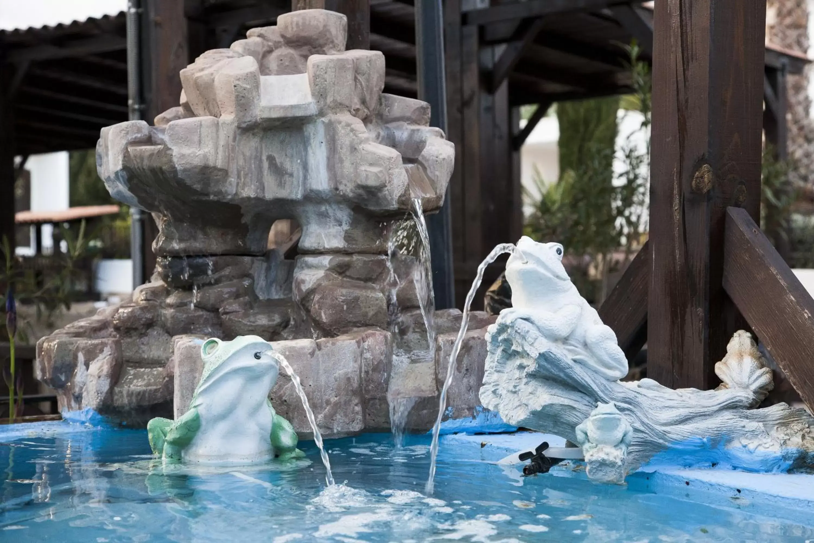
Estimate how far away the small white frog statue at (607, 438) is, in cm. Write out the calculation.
Endpoints: (603, 403), (603, 482)
Real size ≈ 25.1 cm
Size in pixels = 482 - 403 = 79 px
Focal length ≈ 980 px
Depth = focal length · real size / size in pixels = 980 · 25.1 / 79 = 311.4 cm
